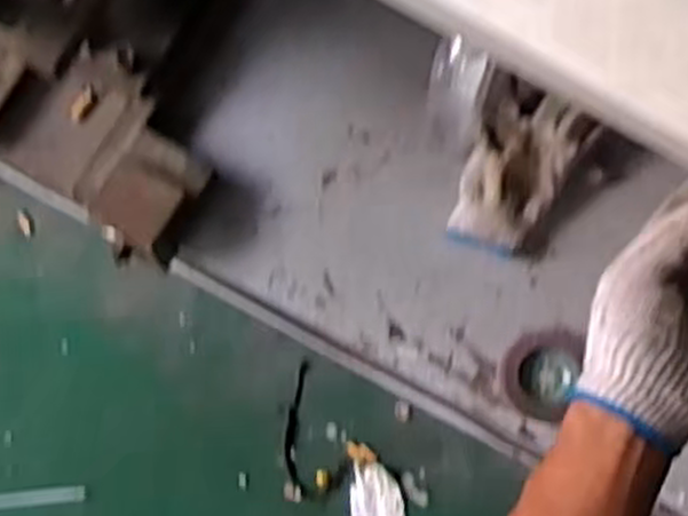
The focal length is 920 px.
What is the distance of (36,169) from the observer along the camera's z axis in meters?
1.009

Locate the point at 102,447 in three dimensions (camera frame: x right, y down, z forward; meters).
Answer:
(-0.393, 0.308, 1.452)

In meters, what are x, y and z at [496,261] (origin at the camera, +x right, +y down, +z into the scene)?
(0.151, 0.005, 0.925)

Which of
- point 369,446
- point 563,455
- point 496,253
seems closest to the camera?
point 563,455

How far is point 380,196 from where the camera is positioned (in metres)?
0.952

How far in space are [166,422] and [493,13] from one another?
1126 mm

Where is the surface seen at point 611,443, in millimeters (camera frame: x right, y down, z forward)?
(138, 96, 465)

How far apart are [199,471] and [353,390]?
10.98 inches

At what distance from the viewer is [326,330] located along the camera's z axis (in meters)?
0.938

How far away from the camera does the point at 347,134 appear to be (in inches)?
38.57

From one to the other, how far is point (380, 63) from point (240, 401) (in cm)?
65.2

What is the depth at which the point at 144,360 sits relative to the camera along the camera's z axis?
147.2cm

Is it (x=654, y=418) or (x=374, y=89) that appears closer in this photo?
(x=654, y=418)

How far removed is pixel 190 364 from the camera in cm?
145.7

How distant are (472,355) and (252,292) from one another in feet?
0.776

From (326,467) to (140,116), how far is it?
2.236 ft

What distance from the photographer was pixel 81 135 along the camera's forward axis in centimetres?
99.4

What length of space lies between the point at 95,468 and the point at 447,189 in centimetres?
82.6

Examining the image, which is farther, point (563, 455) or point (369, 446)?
point (369, 446)

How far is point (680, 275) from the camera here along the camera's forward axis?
47.7cm

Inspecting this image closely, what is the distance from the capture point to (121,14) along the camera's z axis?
90.1 centimetres

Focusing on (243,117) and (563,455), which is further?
(243,117)

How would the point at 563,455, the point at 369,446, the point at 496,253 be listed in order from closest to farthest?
the point at 563,455, the point at 496,253, the point at 369,446
